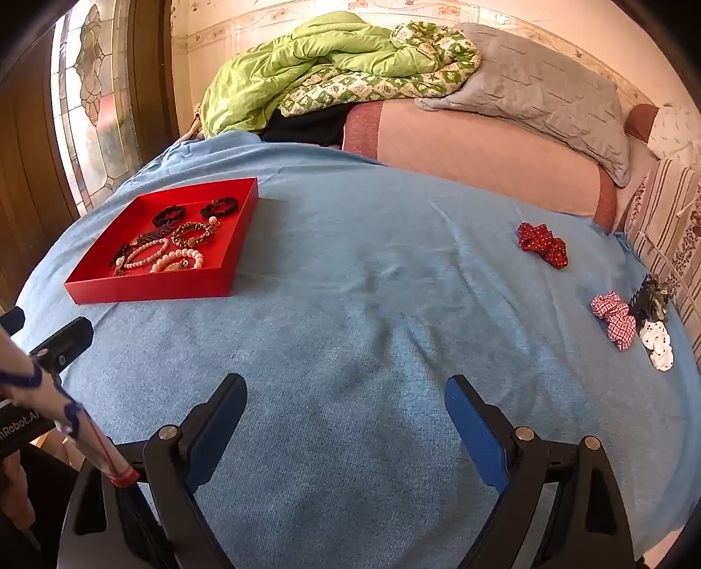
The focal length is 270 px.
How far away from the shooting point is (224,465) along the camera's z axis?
0.443ft

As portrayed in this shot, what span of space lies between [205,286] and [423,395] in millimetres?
212

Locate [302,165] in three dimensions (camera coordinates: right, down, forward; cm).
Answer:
(-8.9, -28.0, 49.8)

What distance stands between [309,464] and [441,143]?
0.66 m

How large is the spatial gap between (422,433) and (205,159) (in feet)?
2.17

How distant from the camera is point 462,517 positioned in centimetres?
11.3

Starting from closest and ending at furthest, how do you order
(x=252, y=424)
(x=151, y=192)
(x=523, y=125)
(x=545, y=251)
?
1. (x=252, y=424)
2. (x=545, y=251)
3. (x=151, y=192)
4. (x=523, y=125)

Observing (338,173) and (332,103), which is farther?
(332,103)

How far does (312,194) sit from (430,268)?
238 mm

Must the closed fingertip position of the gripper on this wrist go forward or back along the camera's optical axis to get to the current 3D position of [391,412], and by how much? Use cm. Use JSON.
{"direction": "forward", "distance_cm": 3.9}

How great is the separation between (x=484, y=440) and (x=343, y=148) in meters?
0.74

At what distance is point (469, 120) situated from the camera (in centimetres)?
48.6

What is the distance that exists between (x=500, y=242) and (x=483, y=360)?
22.6cm

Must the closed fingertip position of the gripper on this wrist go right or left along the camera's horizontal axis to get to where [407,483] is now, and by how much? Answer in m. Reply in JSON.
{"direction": "right", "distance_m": 0.036}

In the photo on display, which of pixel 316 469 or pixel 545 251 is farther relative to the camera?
pixel 545 251

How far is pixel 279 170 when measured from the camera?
0.48 m

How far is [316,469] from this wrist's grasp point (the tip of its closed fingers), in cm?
6.9

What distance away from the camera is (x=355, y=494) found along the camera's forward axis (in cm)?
12.9

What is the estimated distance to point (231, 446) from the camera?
0.476 ft

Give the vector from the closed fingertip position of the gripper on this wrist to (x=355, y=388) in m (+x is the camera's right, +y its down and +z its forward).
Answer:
(0.006, 0.024, 0.053)

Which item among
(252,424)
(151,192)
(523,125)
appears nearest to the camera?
(252,424)

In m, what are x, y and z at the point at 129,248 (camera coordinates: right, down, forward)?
(-0.303, -0.074, 0.281)

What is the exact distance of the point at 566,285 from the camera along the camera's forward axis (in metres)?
0.29

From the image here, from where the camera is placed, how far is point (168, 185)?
0.44 meters

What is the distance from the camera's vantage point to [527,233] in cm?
33.5

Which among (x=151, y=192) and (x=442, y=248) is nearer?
(x=442, y=248)

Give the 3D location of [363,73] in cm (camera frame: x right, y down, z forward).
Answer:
(4.6, -58.4, 50.0)
